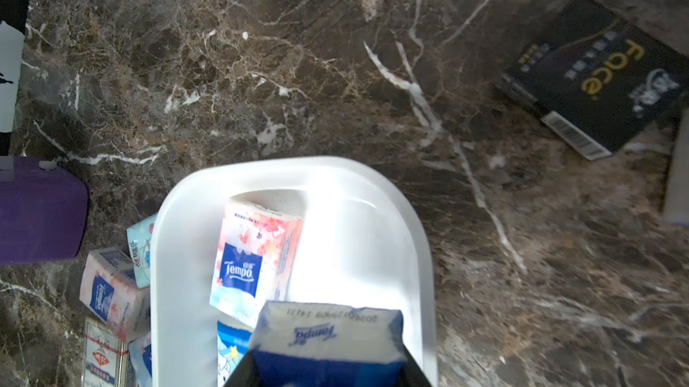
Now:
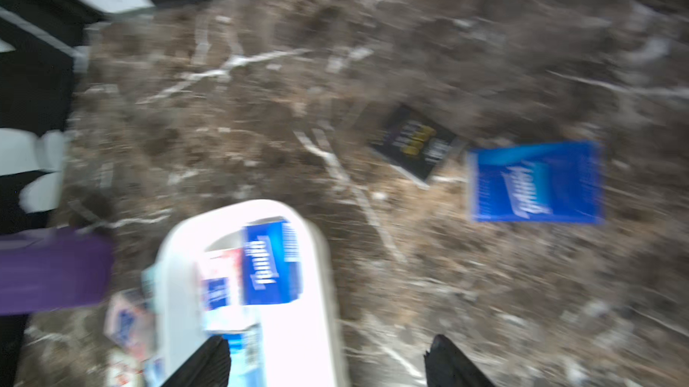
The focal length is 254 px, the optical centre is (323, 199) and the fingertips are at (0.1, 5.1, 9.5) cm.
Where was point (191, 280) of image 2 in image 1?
[200, 254]
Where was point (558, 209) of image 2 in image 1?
out of view
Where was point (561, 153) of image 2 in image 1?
out of view
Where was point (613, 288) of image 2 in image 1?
out of view
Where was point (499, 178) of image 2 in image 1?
out of view
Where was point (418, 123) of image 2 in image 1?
[625, 39]
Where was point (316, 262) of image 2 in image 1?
[415, 269]
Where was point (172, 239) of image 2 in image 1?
[176, 196]
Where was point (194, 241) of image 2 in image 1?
[204, 202]
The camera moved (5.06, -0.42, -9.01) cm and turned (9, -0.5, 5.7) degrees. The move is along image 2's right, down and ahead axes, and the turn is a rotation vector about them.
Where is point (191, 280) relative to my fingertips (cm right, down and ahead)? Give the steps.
Match in image 1: (200, 254)
Lens distortion: small, but non-square pixels can throw off triangulation
Depth by eye ≈ 26.5 cm
Right of the camera ≈ -13.8 cm
Down from the camera ≈ 7.8 cm
Offset = (right, down, depth) − fingertips = (-13.8, 7.8, 26.5) − (0.1, 5.1, 9.5) = (-13.9, 2.7, 17.0) cm
Between the fingers? no
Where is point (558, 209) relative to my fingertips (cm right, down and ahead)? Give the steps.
Match in image 1: out of view, so can't triangulate
Depth by eye ≈ 17.3 cm
Right of the camera = (x − centre x) × depth / focal length = (558 − 323) × 17.3 / 254 = 16.0 cm
Down from the camera = (y − centre y) × depth / focal length = (209 − 199) × 17.3 / 254 = 0.7 cm
Offset = (right, down, depth) − fingertips = (16.0, 0.7, 17.3) − (0.1, 5.1, 9.5) = (15.9, -4.4, 7.8) cm
Between the fingers? no
